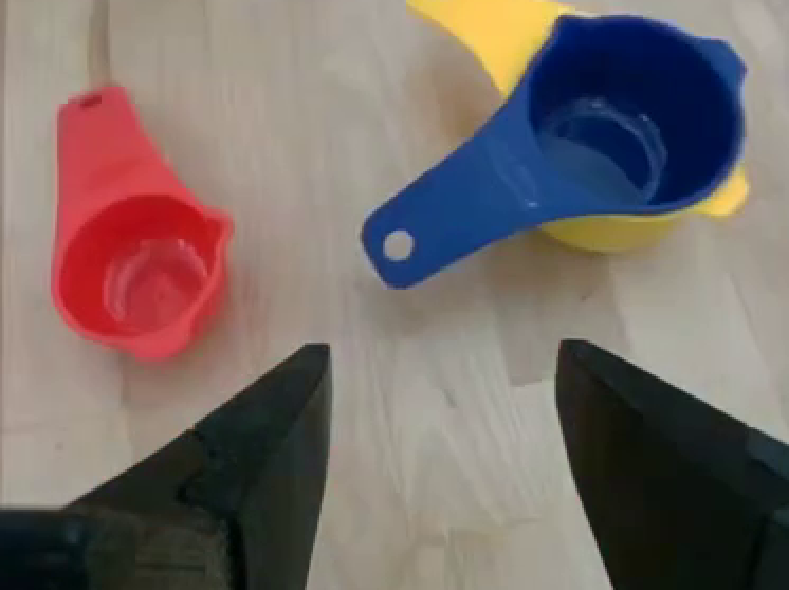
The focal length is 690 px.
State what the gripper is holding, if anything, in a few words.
Nothing; the gripper is empty
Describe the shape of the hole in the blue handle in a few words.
Round, like a circle
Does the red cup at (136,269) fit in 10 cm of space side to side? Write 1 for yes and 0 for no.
1
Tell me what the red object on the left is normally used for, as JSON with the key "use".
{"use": "measuring and scooping ingredients"}
